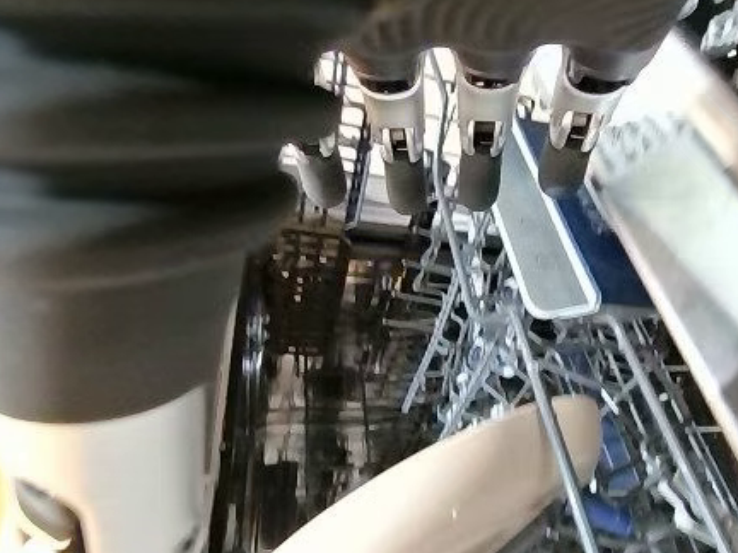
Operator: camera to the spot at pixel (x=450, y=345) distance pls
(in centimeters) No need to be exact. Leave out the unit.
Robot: 40
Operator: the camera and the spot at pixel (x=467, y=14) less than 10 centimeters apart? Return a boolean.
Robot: True
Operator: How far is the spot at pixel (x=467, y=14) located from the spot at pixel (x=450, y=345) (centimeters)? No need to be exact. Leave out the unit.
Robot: 34
